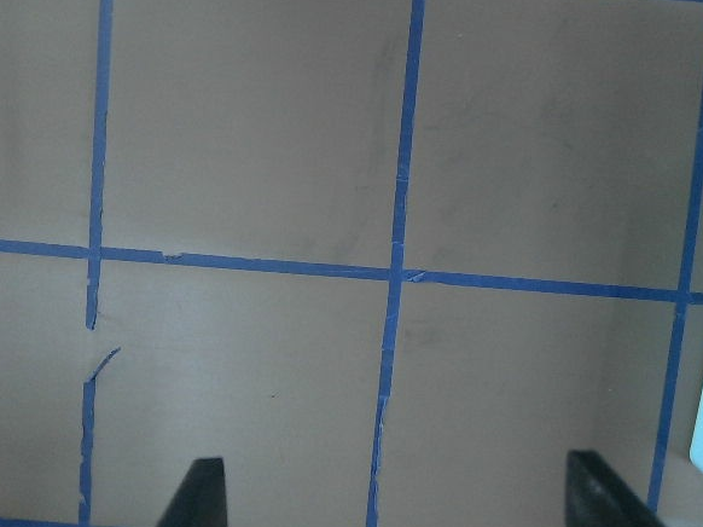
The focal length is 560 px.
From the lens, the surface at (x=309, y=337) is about 18.4 inches away.
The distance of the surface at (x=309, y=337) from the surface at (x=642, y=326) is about 10.9 inches.
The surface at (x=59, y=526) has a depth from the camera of 19.0 inches.
